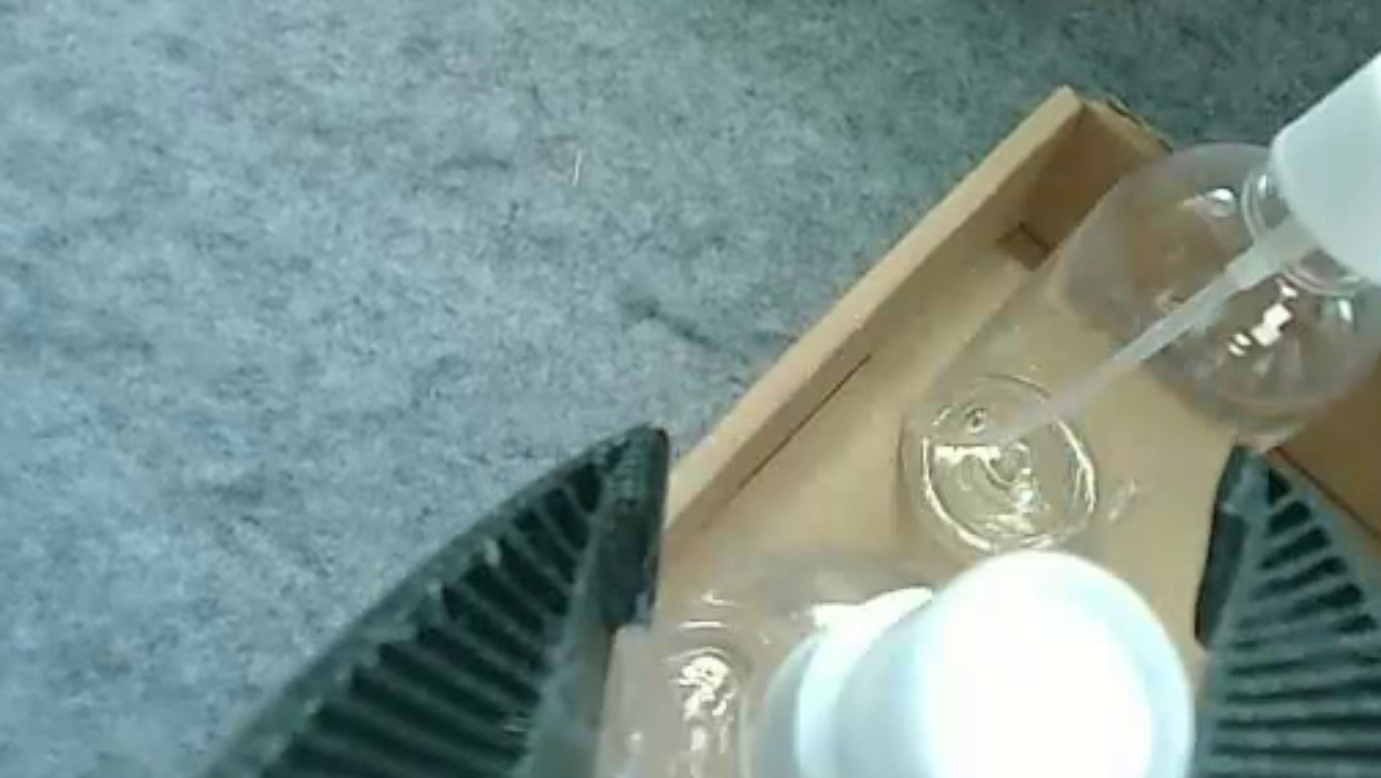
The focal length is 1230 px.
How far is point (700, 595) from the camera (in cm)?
21.0
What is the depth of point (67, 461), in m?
0.199
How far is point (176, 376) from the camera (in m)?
0.209
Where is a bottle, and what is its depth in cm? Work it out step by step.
Position in the image: (1234, 269)
Edge pixels: (1229, 147), (1362, 377)
Size in pixels = sqrt((1362 - 1229)^2 + (377 - 147)^2) = 266 px
True size ≈ 3.4 cm
Distance from the camera = focal length * true size / size in pixels = 1230 * 3.4 / 266 = 15.7 cm
